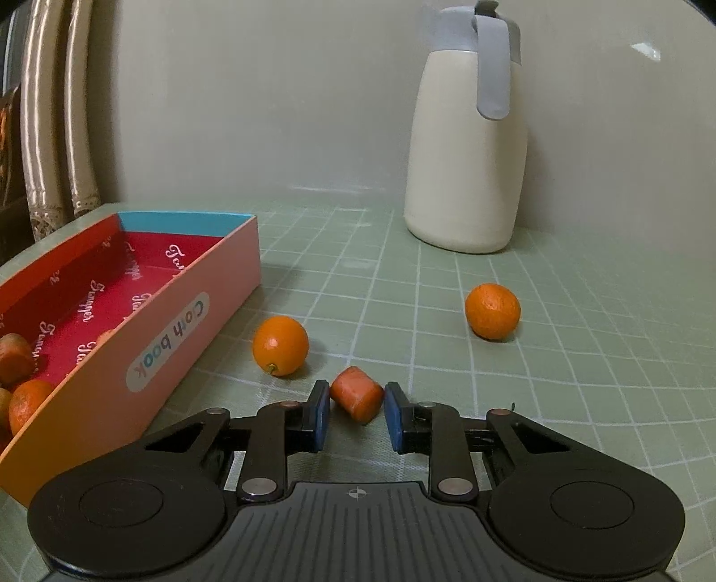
- To get the cream thermos jug over to the orange at (279, 348), would it have to go right or left in the image?
- left
- Compared with the orange at (279, 348), is the cream thermos jug closer to the camera or farther from it?
- farther
- Is the orange at (279, 348) narrow enough to fit between gripper fingers opened all the way to 2cm?
- no
- Considering only the vertical axis of the image, is the cream thermos jug down or up from the orange at (279, 348)?
- up
